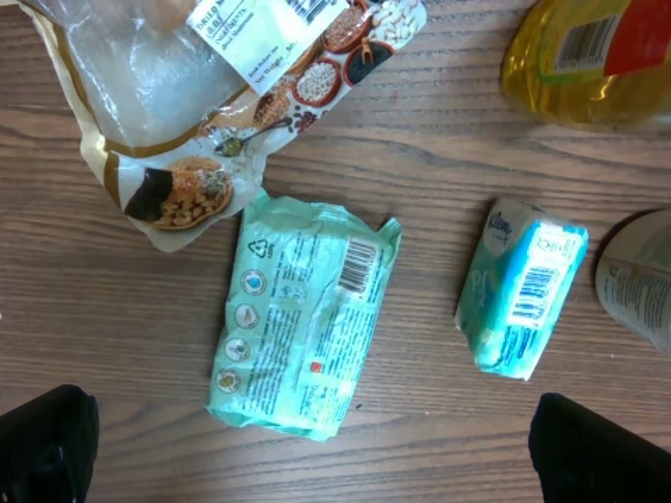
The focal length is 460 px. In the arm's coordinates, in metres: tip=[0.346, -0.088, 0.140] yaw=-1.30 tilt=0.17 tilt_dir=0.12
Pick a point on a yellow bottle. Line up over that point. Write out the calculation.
Yellow bottle: pixel (621, 63)
Spot straight below the gripper: (302, 248)
Gap right in the picture ≈ 0.095 m
Gap up in the picture ≈ 0.076 m
Picture right, in the arm's axes = (cos(yaw), sin(yaw)) = (cos(-1.30), sin(-1.30)) = (0.267, -0.964)
Picture up, in the arm's axes = (-sin(yaw), cos(yaw)) = (0.964, 0.267)
Move = gap right · picture right + gap up · picture up = 0.095 · (0.267, -0.964) + 0.076 · (0.964, 0.267) = (0.099, -0.071) m
Target = tip + move = (0.346, -0.088) + (0.099, -0.071) = (0.445, -0.159) m
Distance to move = √(0.099² + (-0.071)²) = 0.122 m
Lined up before the move (within 0.02 m)? 0.122 ≥ 0.02, so no
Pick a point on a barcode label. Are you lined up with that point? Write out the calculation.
Barcode label: pixel (359, 263)
Spot straight below the gripper: (302, 248)
Gap right in the picture ≈ 0.028 m
Gap up in the picture ≈ -0.008 m
Picture right, in the arm's axes = (cos(yaw), sin(yaw)) = (cos(-1.30), sin(-1.30)) = (0.267, -0.964)
Picture up, in the arm's axes = (-sin(yaw), cos(yaw)) = (0.964, 0.267)
Move = gap right · picture right + gap up · picture up = 0.028 · (0.267, -0.964) + (-0.008) · (0.964, 0.267) = (0.000, -0.029) m
Target = tip + move = (0.346, -0.088) + (0.000, -0.029) = (0.346, -0.117) m
Distance to move = √(0.000² + (-0.029)²) = 0.029 m
Lined up (within 0.02 m)? 0.029 ≥ 0.02, so no
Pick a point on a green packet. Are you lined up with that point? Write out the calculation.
Green packet: pixel (313, 260)
Spot straight below the gripper: (302, 248)
Gap right in the picture ≈ 0.005 m
Gap up in the picture ≈ -0.007 m
Picture right, in the arm's axes = (cos(yaw), sin(yaw)) = (cos(-1.30), sin(-1.30)) = (0.267, -0.964)
Picture up, in the arm's axes = (-sin(yaw), cos(yaw)) = (0.964, 0.267)
Move = gap right · picture right + gap up · picture up = 0.005 · (0.267, -0.964) + (-0.007) · (0.964, 0.267) = (-0.005, -0.007) m
Target = tip + move = (0.346, -0.088) + (-0.005, -0.007) = (0.341, -0.095) m
Distance to move = √((-0.005)² + (-0.007)²) = 0.009 m
Lined up (within 0.02 m)? 0.009 < 0.02, so yes
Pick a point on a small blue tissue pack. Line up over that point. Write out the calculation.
Small blue tissue pack: pixel (534, 245)
Spot straight below the gripper: (302, 248)
Gap right in the picture ≈ 0.096 m
Gap up in the picture ≈ 0.010 m
Picture right, in the arm's axes = (cos(yaw), sin(yaw)) = (cos(-1.30), sin(-1.30)) = (0.267, -0.964)
Picture up, in the arm's axes = (-sin(yaw), cos(yaw)) = (0.964, 0.267)
Move = gap right · picture right + gap up · picture up = 0.096 · (0.267, -0.964) + 0.010 · (0.964, 0.267) = (0.035, -0.090) m
Target = tip + move = (0.346, -0.088) + (0.035, -0.090) = (0.381, -0.178) m
Distance to move = √(0.035² + (-0.090)²) = 0.097 m
Lined up before the move (within 0.02 m)? 0.097 ≥ 0.02, so no
